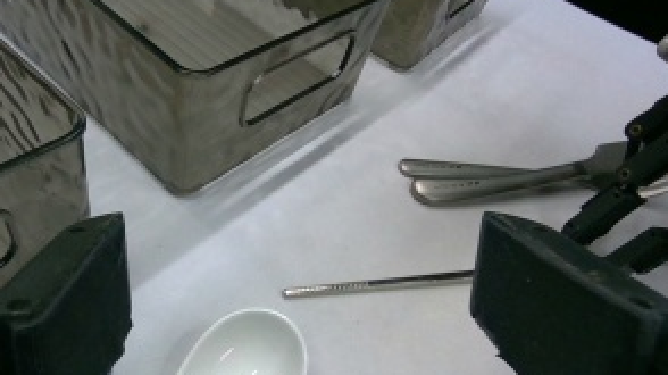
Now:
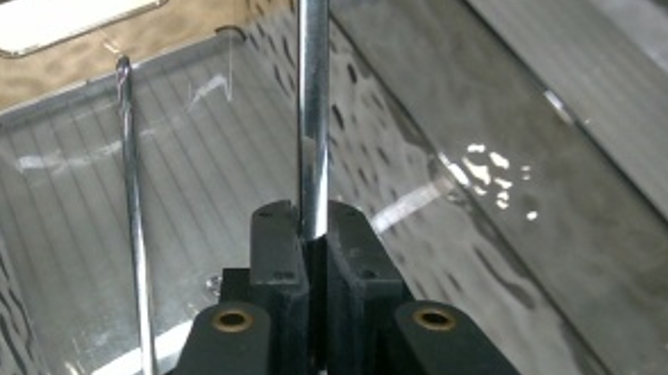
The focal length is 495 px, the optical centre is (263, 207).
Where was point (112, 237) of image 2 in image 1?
out of view
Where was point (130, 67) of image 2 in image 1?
out of view
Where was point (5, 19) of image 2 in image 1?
out of view
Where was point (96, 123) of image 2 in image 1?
out of view
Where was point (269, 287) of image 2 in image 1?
on the gripper
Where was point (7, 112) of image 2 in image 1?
out of view
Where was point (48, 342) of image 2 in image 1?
out of view
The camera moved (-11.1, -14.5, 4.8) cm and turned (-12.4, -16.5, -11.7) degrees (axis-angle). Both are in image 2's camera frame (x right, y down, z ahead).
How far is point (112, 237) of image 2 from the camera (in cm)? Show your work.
Same point in image 1: out of view, so can't triangulate
Estimated depth ≈ 21.5 cm
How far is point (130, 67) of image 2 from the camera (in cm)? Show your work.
Same point in image 1: out of view, so can't triangulate
Estimated depth ≈ 25.4 cm
